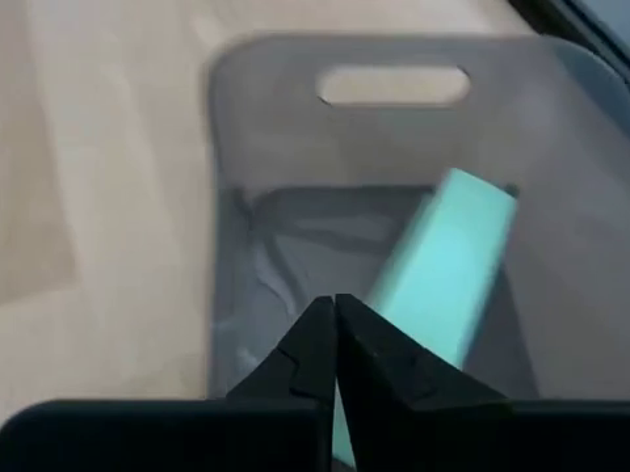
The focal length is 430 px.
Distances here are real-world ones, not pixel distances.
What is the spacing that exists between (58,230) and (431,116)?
0.176m

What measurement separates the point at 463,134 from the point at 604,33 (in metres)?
0.148

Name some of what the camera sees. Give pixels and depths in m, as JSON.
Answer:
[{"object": "mint-green stapler", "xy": [445, 262], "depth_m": 0.145}]

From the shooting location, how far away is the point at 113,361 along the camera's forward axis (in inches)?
6.64

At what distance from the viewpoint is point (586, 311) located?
19.7 cm

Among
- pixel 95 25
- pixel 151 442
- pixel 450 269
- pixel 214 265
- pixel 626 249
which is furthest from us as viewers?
pixel 95 25

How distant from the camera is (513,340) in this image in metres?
0.188

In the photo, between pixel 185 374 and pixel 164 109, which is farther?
pixel 164 109

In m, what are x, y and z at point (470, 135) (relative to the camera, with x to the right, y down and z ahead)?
(0.067, -0.044, 0.189)

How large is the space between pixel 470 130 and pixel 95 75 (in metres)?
0.206

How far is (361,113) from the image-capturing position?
0.179 meters

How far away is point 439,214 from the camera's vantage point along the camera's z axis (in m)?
0.157

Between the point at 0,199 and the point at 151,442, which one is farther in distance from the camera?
the point at 0,199

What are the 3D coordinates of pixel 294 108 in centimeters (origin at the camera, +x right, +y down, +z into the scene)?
(-0.8, -5.1, 16.9)

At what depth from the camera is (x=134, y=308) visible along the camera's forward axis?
0.589ft

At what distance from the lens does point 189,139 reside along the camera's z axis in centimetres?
22.3

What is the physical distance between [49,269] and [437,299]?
0.542 ft

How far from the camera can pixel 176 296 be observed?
0.183 m
